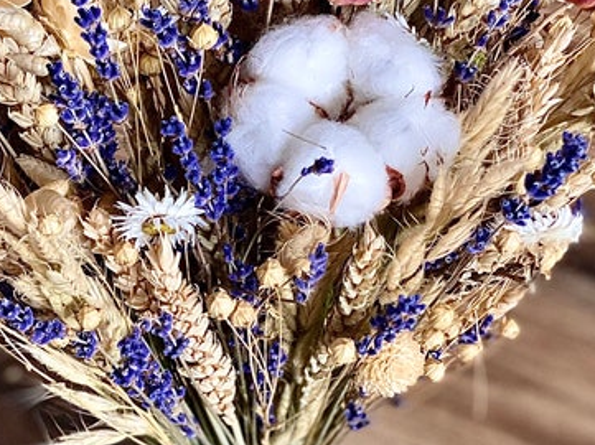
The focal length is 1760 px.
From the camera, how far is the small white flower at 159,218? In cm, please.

42.1 cm.

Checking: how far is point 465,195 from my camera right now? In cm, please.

41.5 cm.

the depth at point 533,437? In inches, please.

25.6 in.

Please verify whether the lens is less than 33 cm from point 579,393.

No.

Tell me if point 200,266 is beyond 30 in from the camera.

No.

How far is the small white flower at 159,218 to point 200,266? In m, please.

0.047 m.

